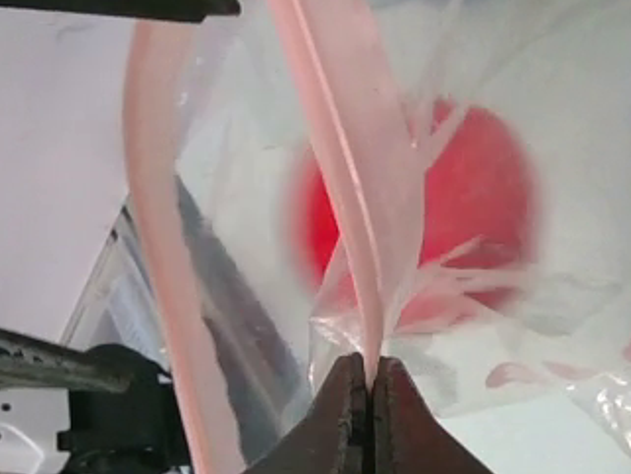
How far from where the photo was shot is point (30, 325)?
0.879 metres

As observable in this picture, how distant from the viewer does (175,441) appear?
1.833 ft

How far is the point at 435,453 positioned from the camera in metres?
0.094

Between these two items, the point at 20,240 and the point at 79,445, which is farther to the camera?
the point at 20,240

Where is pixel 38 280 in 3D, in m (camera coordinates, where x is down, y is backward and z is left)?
(0.046, -0.847, 0.296)

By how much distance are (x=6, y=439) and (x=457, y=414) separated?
0.281 metres

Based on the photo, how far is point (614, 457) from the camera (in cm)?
37.0

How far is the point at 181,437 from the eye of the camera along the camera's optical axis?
56.6 cm

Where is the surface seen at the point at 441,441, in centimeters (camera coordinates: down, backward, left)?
(2.6, -9.8, -1.6)

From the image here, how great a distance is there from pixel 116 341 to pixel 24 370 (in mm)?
618

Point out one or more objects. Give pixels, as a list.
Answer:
- pink zipper [331,140]

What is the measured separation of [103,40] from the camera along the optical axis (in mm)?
719

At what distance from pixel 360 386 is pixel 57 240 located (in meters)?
0.756

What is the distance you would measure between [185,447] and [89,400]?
83 millimetres

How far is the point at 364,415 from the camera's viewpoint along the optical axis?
111 mm

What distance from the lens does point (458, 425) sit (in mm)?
446
